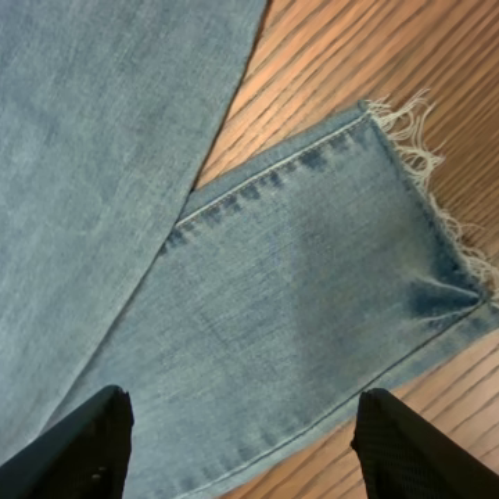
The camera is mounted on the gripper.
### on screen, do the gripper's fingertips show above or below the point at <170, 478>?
The gripper's fingertips appear above the point at <170, 478> in the photo.

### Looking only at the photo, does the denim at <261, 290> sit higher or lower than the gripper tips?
In the photo, the denim at <261, 290> appears higher than the gripper tips.

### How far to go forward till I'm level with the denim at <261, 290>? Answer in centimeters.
13.6 cm ahead.

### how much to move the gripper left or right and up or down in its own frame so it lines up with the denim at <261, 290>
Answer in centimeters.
It's 0.9 cm right and 4.9 cm down.

